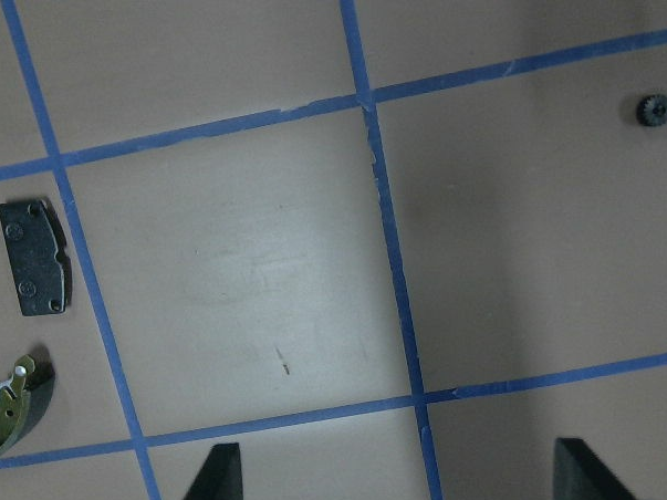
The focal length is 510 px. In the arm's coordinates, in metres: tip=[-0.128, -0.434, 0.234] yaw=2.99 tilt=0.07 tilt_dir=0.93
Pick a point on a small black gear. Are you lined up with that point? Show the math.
Small black gear: pixel (655, 107)
Going straight down, the gripper lands at: (382, 285)
Error right in the image ≈ 0.196 m
Error up in the image ≈ 0.128 m
Image right, in the arm's axes = (cos(yaw), sin(yaw)) = (cos(2.99), sin(2.99)) = (-0.989, 0.151)
Image up, in the arm's axes = (-sin(yaw), cos(yaw)) = (-0.151, -0.989)
Move = error right × image right + error up × image up = 0.196 × (-0.989, 0.151) + 0.128 × (-0.151, -0.989) = (-0.213, -0.097) m
Goal = tip + move = (-0.128, -0.434) + (-0.213, -0.097) = (-0.341, -0.531) m
Length of the move = √((-0.213)² + (-0.097)²) = 0.234 m
Lined up (within 0.02 m)? 0.234 ≥ 0.02, so no
